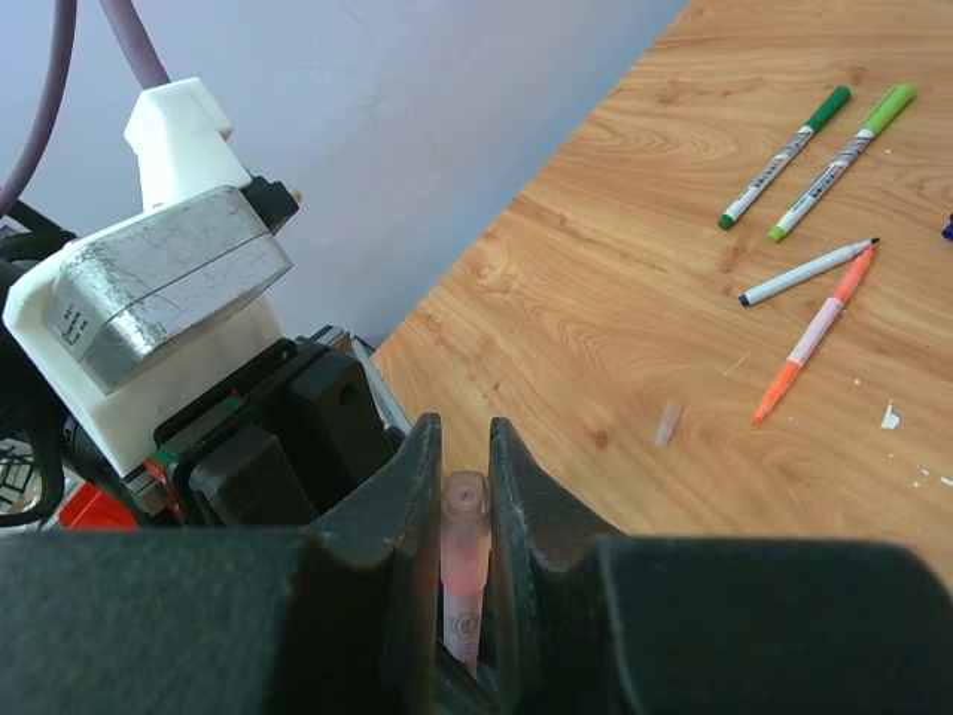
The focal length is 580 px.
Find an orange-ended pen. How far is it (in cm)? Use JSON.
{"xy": [831, 306], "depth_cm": 35.1}
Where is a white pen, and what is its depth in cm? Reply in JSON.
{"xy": [839, 256], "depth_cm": 36.8}
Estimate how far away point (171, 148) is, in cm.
13.2
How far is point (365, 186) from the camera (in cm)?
67.7
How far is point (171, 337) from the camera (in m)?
0.112
